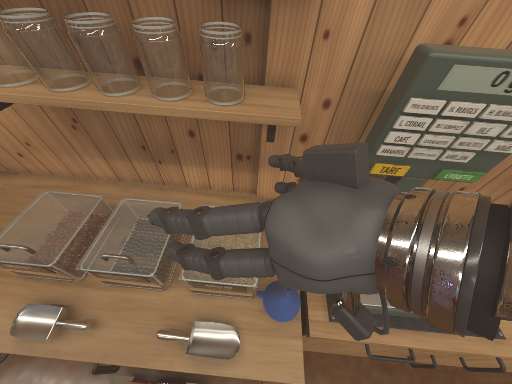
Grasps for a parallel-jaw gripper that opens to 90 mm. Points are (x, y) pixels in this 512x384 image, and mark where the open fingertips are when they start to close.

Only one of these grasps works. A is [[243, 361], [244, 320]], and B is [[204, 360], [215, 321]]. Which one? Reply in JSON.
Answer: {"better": "B", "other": "misses"}

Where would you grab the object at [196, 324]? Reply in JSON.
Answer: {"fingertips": [[195, 360], [204, 319]]}

